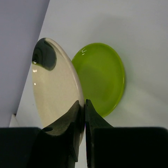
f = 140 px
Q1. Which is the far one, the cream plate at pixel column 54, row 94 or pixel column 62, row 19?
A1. Pixel column 62, row 19

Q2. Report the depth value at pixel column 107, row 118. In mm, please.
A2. 250mm

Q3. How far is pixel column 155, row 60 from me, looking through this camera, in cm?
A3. 20cm

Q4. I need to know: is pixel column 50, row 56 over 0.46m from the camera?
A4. No

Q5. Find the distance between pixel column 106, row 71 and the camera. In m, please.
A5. 0.26m

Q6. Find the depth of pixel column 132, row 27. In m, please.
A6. 0.23m

